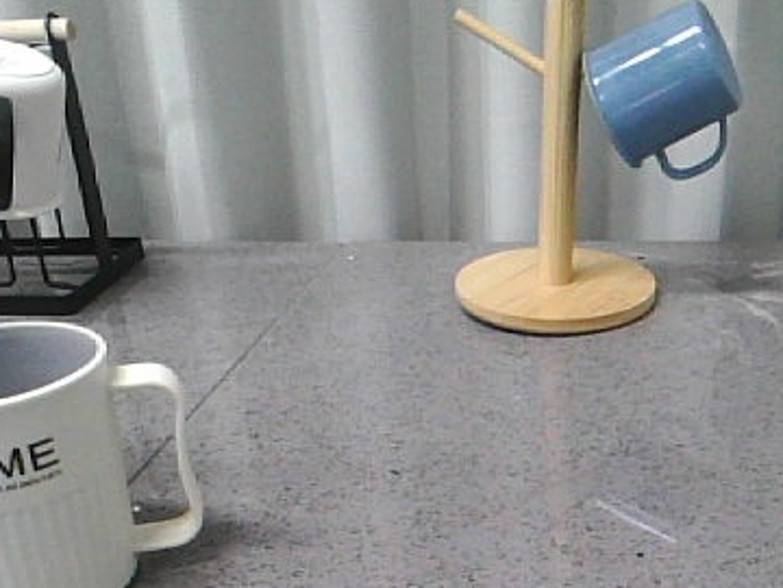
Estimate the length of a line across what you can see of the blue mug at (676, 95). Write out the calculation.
Physical span ~ 7.2 cm
Endpoints: (609, 129), (733, 67)
Span in the image = sqrt((733 - 609)**2 + (129 - 67)**2) = 139 px
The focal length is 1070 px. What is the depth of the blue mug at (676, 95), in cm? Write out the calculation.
Distance = focal length * physical span / span in the image = 1070 * 7.2 / 139 = 55.4 cm
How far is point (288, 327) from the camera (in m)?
0.673
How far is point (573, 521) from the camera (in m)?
0.449
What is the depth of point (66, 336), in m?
0.413
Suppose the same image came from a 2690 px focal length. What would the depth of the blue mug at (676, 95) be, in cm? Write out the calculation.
Distance = focal length * physical span / span in the image = 2690 * 7.2 / 139 = 139.3 cm
